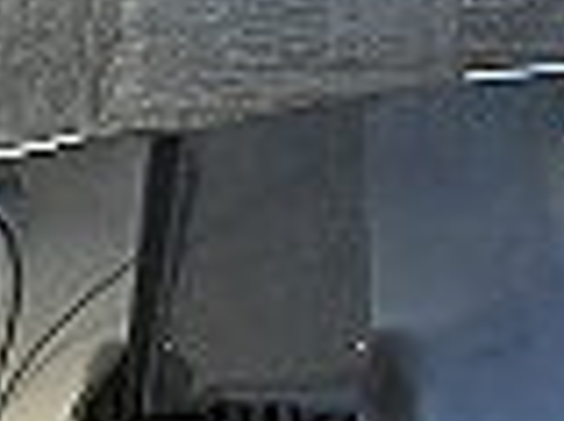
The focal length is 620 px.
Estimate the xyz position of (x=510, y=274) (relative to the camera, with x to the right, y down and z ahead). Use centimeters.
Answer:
(14.9, 4.2, 39.7)

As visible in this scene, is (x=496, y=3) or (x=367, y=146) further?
(x=496, y=3)

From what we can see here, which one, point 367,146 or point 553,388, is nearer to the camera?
point 553,388

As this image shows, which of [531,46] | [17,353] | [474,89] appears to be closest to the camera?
[474,89]

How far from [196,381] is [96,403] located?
3.05 inches

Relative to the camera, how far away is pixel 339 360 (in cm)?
43.1

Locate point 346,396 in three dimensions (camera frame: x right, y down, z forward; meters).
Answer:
(0.044, 0.124, 0.420)

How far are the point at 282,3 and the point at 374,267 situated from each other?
495 millimetres

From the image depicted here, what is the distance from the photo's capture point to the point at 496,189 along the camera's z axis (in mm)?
414

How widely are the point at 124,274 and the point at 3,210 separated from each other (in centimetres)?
15.4

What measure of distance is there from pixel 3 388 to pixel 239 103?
44.3 centimetres

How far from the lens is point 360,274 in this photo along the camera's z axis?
0.443 metres

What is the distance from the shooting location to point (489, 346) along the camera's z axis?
391mm

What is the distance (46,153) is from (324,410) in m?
0.346

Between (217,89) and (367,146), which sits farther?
(217,89)

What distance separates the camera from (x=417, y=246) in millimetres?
428

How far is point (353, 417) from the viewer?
41.2 cm

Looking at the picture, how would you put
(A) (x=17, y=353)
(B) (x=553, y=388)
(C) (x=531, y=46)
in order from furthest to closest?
(C) (x=531, y=46), (A) (x=17, y=353), (B) (x=553, y=388)

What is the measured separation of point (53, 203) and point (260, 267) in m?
0.207

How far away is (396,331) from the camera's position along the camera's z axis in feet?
1.374

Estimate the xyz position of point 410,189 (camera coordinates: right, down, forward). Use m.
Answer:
(0.093, -0.015, 0.441)

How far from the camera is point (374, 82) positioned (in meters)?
0.748

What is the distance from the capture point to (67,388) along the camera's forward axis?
49.4 cm
